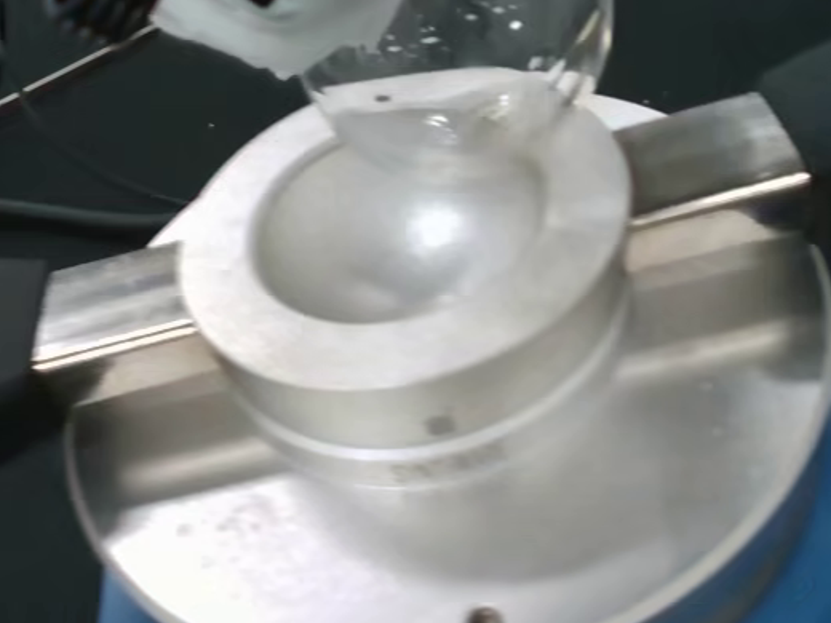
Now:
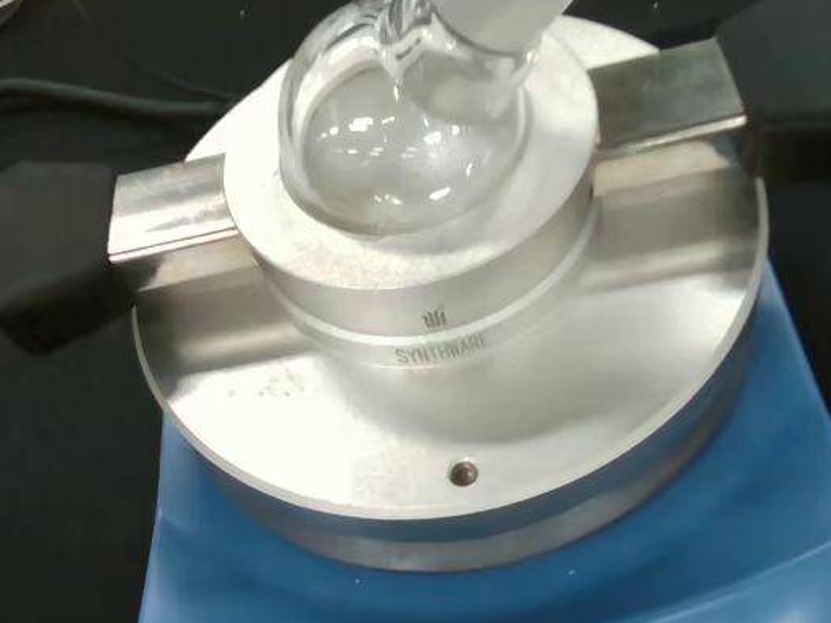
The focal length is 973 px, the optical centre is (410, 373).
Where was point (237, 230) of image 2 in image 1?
[194, 327]
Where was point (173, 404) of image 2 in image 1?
[112, 547]
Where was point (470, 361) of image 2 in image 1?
[484, 478]
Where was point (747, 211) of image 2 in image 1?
[807, 287]
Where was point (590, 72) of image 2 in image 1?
[616, 134]
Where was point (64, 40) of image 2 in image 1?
[21, 158]
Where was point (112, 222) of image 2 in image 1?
[40, 325]
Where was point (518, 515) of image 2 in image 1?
out of view
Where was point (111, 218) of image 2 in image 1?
[38, 319]
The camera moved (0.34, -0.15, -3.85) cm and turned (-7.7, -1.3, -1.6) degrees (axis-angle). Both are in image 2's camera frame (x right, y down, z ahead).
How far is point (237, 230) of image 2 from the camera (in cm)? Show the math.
Match in image 1: (194, 327)
Lens distortion: small
Without the rotation = (194, 327) rotated by (7.7, 1.3, 1.6) degrees = (217, 189)
Disparity in y = 189 - 230 = -41 px
Pixels from centre = 189 - 373 = -184 px
Depth = (focal length × move down - pixels from centre × move ahead) / disparity = (973 × (-0.15) - (-184) × (-3.85)) / (-41) = (-145.95 - 708.4) / (-41) = -854.35 / (-41) = 20.8 cm
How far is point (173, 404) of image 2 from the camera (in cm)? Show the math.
Match in image 1: (112, 547)
Lens distortion: small
Without the rotation = (112, 547) rotated by (7.7, 1.3, 1.6) degrees = (137, 406)
Disparity in x = 137 - 173 = -36 px
Pixels from centre = 137 - 410 = -273 px
Depth = (focal length × move right - pixels from centre × move ahead) / disparity = (973 × 0.34 - (-273) × (-3.85)) / (-36) = (330.82 - 1051.05) / (-36) = -720.23 / (-36) = 20.0 cm
